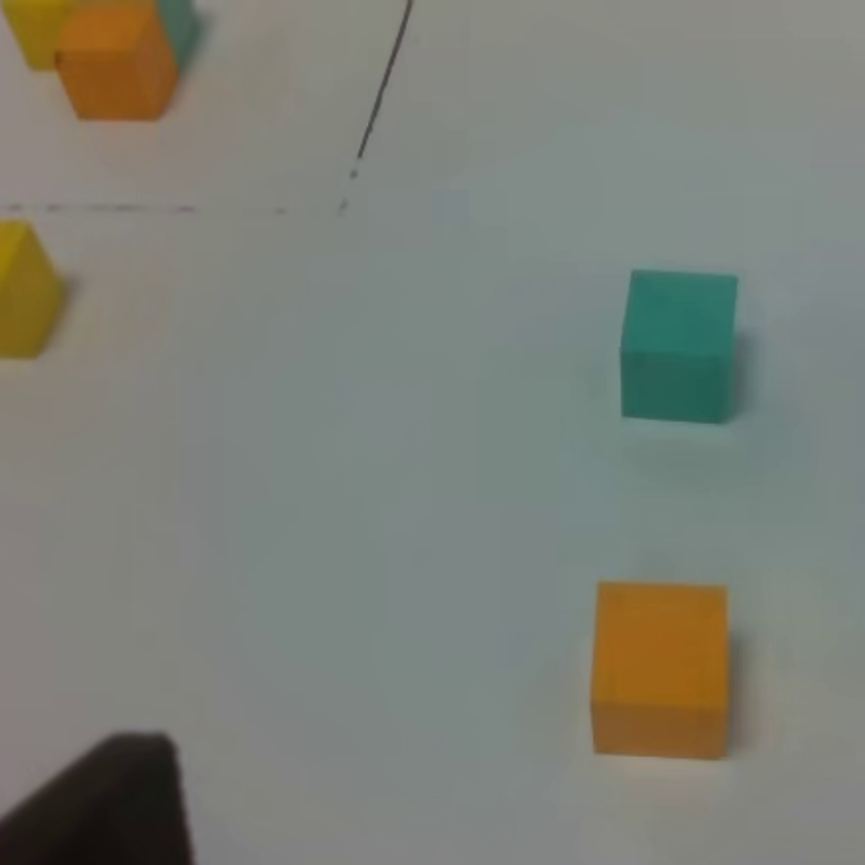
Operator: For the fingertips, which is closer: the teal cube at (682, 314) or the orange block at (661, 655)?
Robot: the orange block
